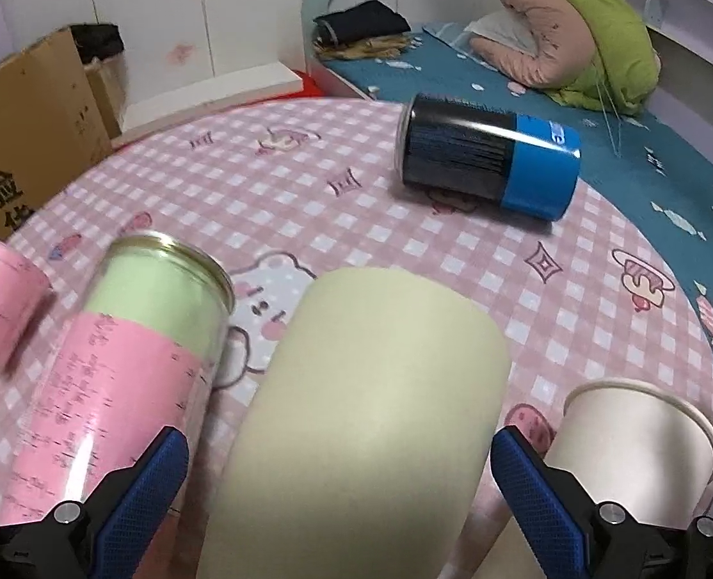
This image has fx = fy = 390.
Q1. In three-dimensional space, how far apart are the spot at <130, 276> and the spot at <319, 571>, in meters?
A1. 0.122

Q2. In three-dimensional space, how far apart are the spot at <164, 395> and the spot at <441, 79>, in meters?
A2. 1.315

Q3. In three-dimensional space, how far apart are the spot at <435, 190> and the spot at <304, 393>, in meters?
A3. 0.207

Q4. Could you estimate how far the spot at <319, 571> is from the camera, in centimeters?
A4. 7.3

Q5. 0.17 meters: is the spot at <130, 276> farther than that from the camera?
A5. No

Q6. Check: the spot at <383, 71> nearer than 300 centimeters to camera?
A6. Yes

